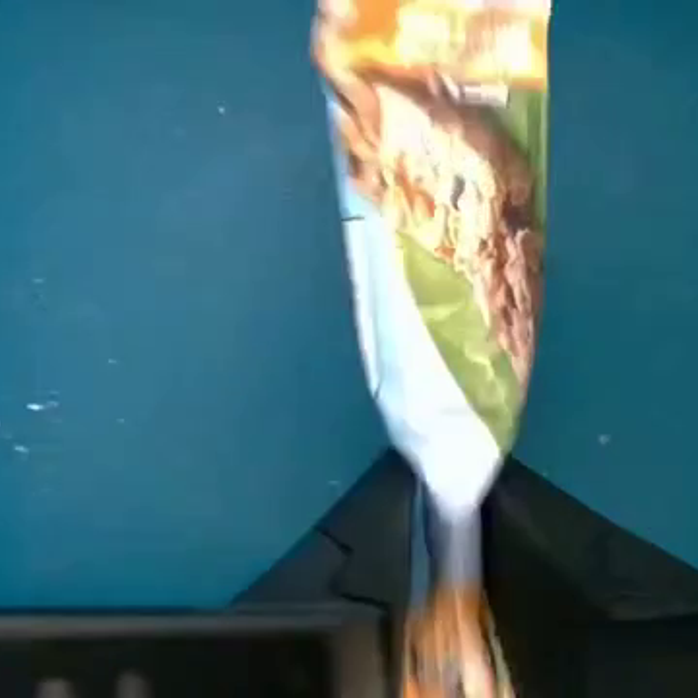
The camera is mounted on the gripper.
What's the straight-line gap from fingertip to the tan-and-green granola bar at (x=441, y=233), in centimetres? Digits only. 4.4
